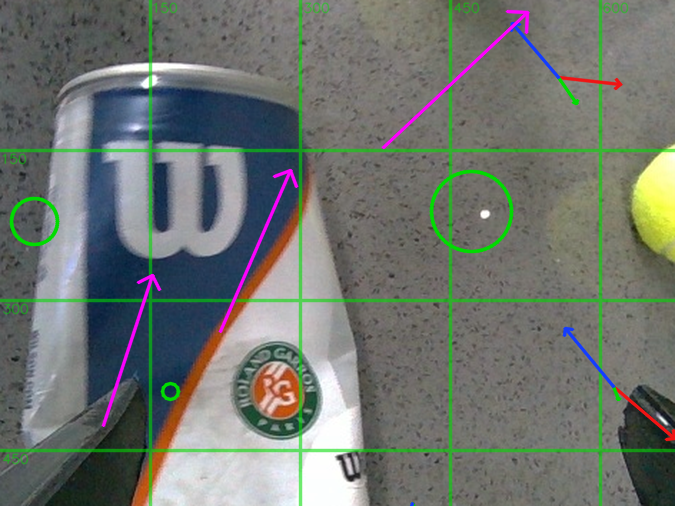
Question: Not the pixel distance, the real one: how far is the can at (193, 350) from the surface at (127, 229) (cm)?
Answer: About 3.7 centimetres apart.

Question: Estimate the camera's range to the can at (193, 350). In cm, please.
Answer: I'd say 15.5 centimetres.

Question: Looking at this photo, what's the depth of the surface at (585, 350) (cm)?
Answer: Roughly 29.1 centimetres.

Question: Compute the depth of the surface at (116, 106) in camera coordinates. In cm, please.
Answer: About 15.7 centimetres.

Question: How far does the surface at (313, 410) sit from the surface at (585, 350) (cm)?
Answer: Just about 18.0 centimetres.

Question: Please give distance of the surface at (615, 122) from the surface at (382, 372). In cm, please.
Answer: Looks like 22.3 centimetres.

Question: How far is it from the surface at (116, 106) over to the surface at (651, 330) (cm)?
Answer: About 29.7 centimetres, straight-line.

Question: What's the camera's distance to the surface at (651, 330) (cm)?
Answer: Looks like 31.7 centimetres.

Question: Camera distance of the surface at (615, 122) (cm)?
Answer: It's about 34.4 centimetres away.

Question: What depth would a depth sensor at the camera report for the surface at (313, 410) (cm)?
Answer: 17.2 centimetres, roughly.

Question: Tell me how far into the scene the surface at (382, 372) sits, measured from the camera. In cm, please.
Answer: That's 23.8 centimetres.

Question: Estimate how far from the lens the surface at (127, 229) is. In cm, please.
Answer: Depth: 15.1 centimetres.

